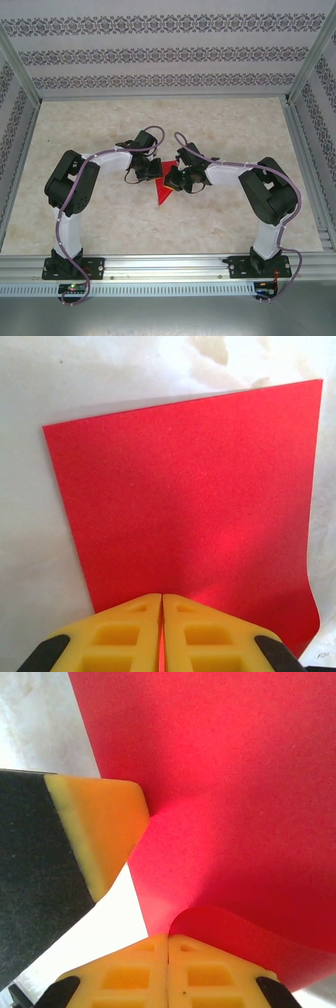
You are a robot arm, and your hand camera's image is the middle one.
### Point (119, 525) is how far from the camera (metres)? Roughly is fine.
Relative to the camera, point (119, 525) sits at a depth of 0.08 metres.

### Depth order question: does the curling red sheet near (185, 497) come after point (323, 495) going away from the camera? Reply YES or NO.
NO.

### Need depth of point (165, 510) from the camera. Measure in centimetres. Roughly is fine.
In this image, the depth of point (165, 510) is roughly 8 centimetres.

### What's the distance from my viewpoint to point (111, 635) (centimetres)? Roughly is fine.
Point (111, 635) appears at a camera distance of 7 centimetres.

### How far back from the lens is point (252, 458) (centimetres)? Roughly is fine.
From the lens, point (252, 458) is about 9 centimetres away.

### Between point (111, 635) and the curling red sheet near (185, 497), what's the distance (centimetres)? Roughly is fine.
A straight line from point (111, 635) to the curling red sheet near (185, 497) would be 4 centimetres long.

